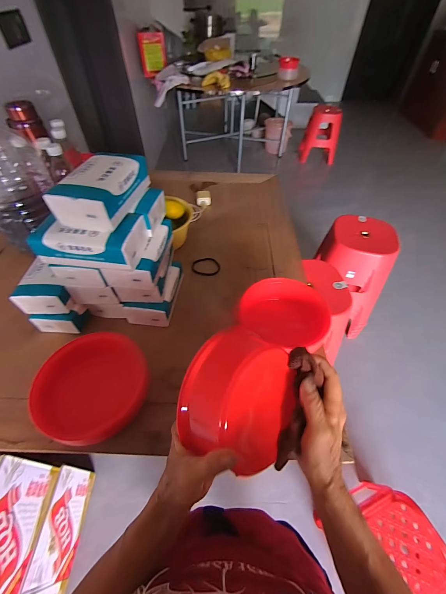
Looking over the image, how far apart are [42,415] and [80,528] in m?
0.940

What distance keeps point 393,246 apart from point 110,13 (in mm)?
2353

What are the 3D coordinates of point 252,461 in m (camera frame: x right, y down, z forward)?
(0.032, 0.180, 0.285)

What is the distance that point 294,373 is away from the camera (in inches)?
12.68

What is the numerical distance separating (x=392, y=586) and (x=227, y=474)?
0.910 m

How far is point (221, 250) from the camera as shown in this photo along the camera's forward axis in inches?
29.38

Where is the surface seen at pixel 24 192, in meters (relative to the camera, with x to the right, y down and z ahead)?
(-0.546, -0.289, 0.718)

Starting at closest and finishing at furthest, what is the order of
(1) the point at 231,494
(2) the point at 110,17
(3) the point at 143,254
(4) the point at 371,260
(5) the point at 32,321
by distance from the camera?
(3) the point at 143,254, (5) the point at 32,321, (1) the point at 231,494, (4) the point at 371,260, (2) the point at 110,17

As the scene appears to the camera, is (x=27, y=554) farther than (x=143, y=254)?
Yes

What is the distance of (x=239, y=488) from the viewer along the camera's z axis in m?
1.038

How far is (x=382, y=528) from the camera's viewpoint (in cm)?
80.3

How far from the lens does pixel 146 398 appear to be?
47.5cm

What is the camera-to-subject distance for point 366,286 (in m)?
1.241

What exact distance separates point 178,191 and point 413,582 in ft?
4.605

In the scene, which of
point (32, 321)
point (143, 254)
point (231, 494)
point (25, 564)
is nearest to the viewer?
point (143, 254)

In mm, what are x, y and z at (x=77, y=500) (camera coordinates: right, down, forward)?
(-545, 764, 980)

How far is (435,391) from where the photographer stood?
1498mm

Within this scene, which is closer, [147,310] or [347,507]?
[347,507]

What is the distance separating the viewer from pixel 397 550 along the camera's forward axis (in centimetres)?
78.1

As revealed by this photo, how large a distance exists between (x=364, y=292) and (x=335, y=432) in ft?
3.794

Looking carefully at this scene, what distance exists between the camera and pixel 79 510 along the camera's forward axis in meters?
0.999

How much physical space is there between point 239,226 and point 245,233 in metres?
0.038
